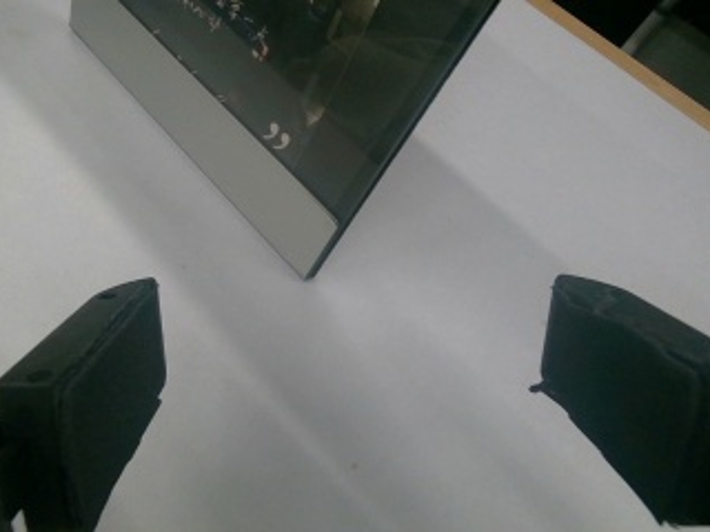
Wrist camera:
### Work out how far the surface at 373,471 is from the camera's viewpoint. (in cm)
14.3 cm from the camera.

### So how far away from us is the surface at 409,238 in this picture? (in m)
It's 0.200 m away.

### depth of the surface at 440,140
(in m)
It's 0.246 m away.

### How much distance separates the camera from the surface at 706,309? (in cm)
24.3 cm.

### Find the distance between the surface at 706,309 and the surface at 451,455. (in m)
It's about 0.167 m.

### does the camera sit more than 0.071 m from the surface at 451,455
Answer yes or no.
yes

